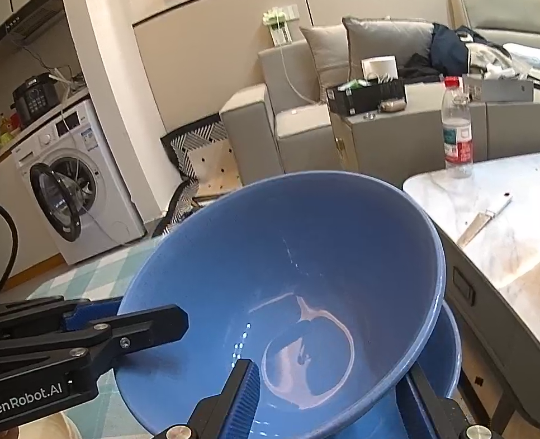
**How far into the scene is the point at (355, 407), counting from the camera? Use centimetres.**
8.8

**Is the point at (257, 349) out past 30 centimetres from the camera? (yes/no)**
no

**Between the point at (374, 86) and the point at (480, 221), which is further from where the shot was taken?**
point at (374, 86)

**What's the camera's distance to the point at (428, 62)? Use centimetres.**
135.8

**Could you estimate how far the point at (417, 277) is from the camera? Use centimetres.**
14.3

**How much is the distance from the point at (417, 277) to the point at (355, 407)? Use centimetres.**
7.6

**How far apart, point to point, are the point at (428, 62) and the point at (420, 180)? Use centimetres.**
100.1

